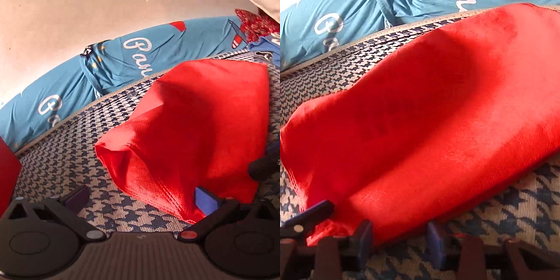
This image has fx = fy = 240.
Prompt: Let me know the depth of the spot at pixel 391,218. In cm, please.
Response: 16.0 centimeters

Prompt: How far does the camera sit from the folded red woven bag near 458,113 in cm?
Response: 21.4 centimeters

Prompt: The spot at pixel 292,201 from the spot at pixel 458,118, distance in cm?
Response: 19.2 centimeters

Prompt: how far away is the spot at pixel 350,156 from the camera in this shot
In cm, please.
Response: 20.3 centimeters

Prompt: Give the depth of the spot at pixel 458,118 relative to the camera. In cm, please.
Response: 20.9 centimeters

